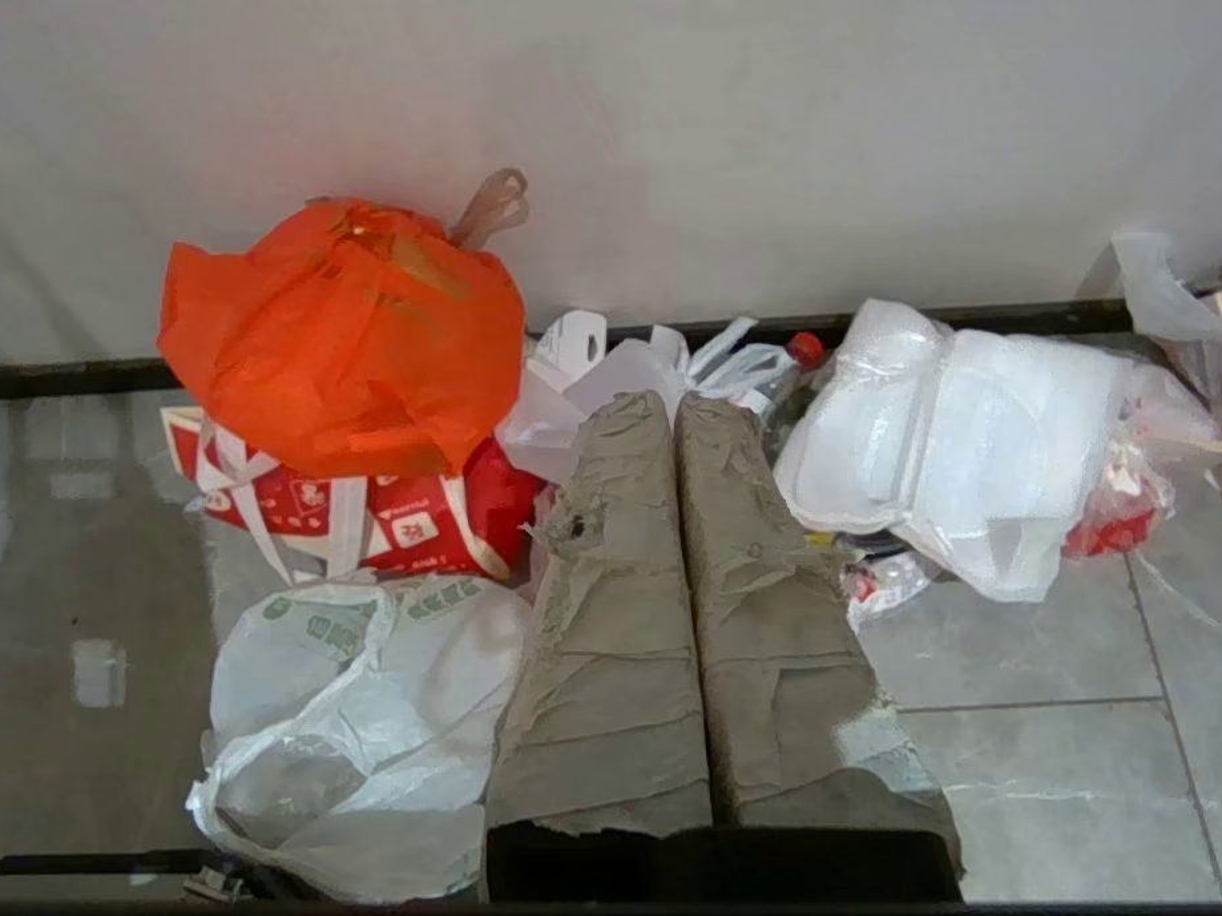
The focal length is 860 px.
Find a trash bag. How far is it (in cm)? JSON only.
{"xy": [341, 713], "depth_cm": 55.1}
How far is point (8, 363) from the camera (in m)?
0.845
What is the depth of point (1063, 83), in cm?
57.6
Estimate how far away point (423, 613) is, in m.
0.599
